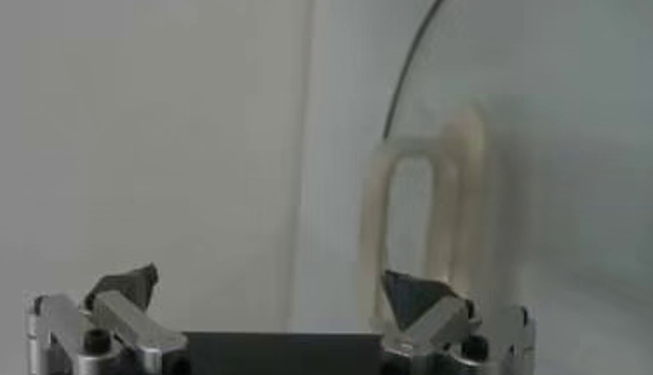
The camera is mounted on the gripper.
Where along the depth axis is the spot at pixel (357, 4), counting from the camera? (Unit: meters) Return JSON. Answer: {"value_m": 0.45}
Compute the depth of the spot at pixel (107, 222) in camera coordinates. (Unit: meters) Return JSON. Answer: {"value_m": 0.56}
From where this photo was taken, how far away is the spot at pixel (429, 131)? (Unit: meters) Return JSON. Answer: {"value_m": 0.34}
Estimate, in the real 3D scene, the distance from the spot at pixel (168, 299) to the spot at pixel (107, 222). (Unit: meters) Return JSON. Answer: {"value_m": 0.10}
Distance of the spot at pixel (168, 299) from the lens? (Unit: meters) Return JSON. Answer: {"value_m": 0.59}
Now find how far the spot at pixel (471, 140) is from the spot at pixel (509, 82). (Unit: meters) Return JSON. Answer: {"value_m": 0.04}
